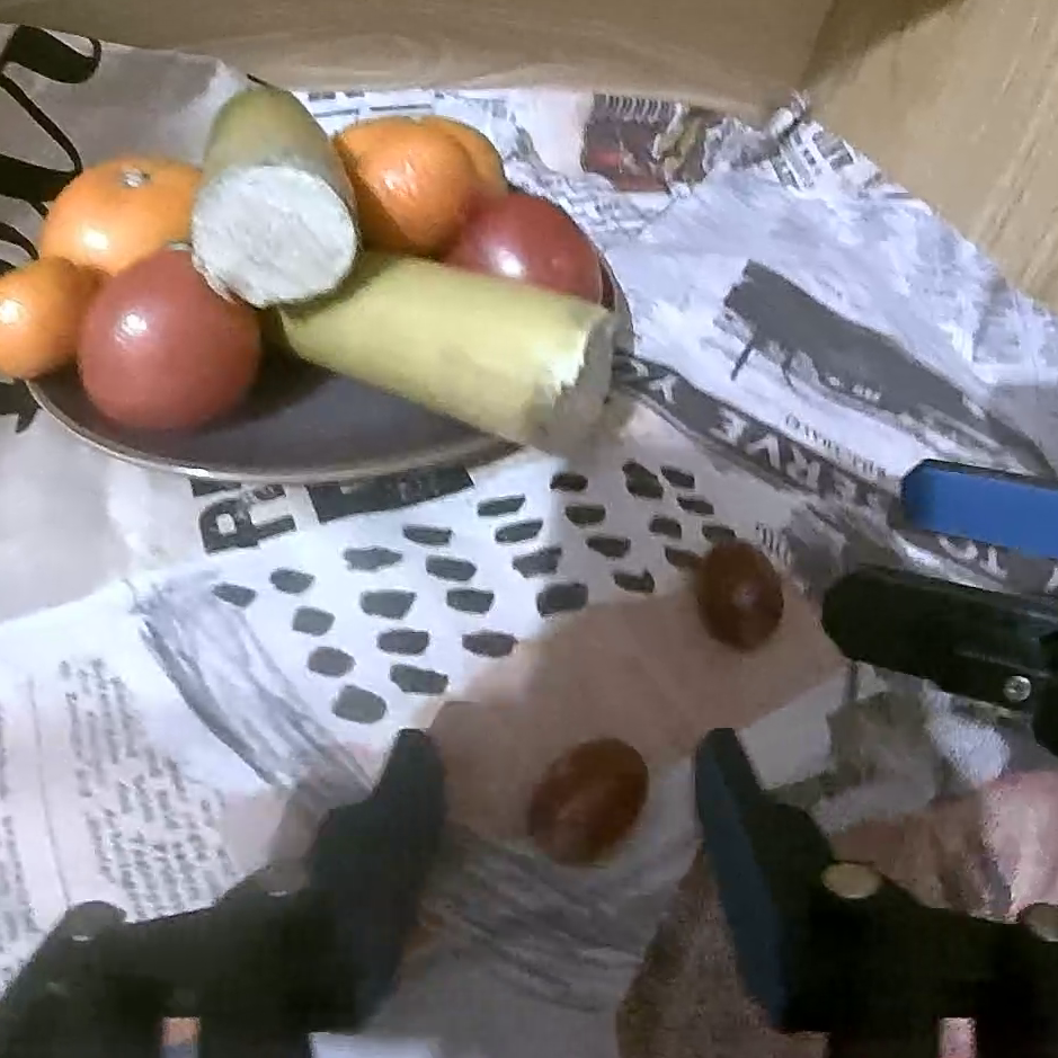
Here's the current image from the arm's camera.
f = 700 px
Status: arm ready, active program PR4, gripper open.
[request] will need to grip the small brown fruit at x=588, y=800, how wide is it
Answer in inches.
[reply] 0.7 inches
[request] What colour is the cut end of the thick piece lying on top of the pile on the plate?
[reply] Whitish
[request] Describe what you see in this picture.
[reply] A gripper reaches over a surface covered with printed paper, where two small reddish-brown oval fruits lie near a dark plate of orange and red fruits and two thick, pale green cut pieces.
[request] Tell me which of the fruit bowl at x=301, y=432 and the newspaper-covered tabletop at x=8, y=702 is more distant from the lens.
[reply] The fruit bowl
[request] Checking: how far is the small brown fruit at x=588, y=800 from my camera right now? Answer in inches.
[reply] 4.5 inches
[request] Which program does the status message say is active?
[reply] The active program is PR4.
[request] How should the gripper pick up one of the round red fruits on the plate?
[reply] Gently, with a light squeeze
